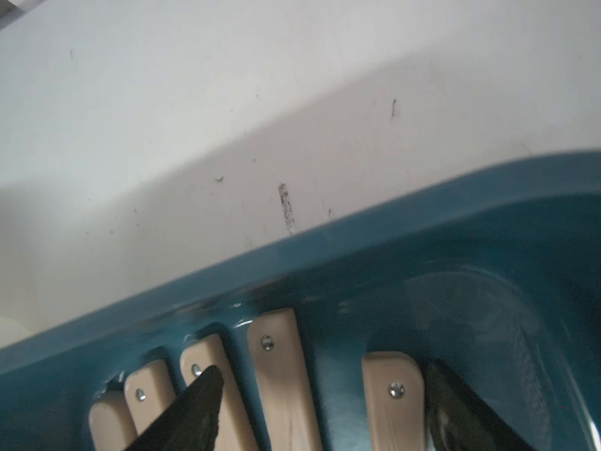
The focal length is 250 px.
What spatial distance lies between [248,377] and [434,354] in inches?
2.85

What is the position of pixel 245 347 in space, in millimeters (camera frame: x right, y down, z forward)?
(-23, 48, 104)

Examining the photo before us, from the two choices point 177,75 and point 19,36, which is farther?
point 19,36

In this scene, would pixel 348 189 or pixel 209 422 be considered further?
pixel 348 189

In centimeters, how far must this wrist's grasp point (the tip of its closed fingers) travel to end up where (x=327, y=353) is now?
1.0

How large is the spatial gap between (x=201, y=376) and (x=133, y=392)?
4.8cm

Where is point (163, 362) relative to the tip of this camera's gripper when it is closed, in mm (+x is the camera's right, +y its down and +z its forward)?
(-64, 3, 15)

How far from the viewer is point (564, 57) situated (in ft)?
0.301

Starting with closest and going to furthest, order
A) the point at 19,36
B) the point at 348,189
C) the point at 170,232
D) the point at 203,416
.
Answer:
1. the point at 203,416
2. the point at 348,189
3. the point at 170,232
4. the point at 19,36

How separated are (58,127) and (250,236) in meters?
0.142

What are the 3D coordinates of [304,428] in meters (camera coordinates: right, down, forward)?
(0.001, 0.069, 0.090)

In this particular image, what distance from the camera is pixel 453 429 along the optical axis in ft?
0.238

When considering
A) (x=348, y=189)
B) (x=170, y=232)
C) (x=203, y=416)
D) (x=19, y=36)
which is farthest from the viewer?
(x=19, y=36)

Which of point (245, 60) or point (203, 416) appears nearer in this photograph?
point (203, 416)

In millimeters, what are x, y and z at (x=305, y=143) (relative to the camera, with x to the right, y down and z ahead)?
(2, -34, 114)

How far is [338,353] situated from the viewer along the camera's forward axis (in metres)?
0.095

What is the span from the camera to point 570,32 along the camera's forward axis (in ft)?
0.301

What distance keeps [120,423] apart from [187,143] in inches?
4.91

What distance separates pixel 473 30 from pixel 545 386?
121 millimetres

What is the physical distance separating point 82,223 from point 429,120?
0.607 ft

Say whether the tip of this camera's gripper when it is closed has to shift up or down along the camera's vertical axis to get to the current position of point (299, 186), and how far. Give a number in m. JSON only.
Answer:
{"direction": "up", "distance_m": 0.069}

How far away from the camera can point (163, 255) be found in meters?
0.129

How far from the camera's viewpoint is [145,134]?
0.446 ft

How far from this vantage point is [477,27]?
9.9 centimetres

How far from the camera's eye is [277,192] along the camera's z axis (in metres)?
0.116

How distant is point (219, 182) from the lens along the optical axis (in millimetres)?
123

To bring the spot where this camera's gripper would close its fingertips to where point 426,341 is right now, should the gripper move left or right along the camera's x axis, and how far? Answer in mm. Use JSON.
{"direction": "right", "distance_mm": 41}
